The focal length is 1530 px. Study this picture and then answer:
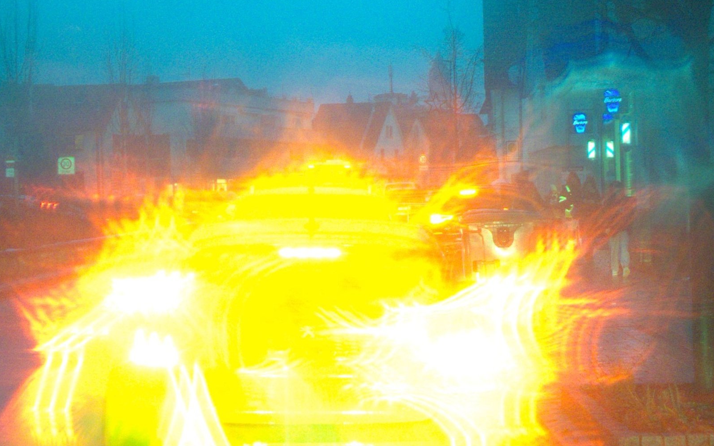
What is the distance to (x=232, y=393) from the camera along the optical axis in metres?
5.95

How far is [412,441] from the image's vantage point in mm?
5923

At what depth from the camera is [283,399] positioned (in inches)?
233

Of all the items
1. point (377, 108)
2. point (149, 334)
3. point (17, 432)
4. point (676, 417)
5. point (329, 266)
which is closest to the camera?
point (377, 108)

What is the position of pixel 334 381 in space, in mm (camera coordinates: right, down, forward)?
(-88, 614, 5935)

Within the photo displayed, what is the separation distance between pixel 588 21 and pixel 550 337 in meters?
7.63

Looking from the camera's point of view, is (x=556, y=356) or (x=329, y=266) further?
(x=556, y=356)

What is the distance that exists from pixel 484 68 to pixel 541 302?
20609 mm

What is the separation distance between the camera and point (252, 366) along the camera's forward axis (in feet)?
19.6

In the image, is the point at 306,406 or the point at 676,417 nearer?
the point at 306,406

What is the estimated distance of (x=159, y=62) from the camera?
1793 inches

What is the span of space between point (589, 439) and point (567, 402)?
6.21ft

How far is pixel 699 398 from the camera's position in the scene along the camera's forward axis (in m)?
10.4

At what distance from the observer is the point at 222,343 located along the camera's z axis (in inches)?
237

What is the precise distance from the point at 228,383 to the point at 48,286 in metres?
19.8

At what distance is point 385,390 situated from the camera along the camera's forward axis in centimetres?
593

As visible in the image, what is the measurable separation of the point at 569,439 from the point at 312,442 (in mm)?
4191

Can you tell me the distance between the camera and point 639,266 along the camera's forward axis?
26.0m

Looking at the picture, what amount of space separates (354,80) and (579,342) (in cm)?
1006

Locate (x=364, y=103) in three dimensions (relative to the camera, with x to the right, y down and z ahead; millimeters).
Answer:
(30, -466, 5999)

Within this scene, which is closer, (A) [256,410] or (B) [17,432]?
(A) [256,410]

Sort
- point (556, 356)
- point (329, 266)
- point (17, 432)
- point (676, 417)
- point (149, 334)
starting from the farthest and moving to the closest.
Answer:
point (556, 356), point (17, 432), point (676, 417), point (149, 334), point (329, 266)

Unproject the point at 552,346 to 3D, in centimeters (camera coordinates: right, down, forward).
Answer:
(217, 137, 1691)
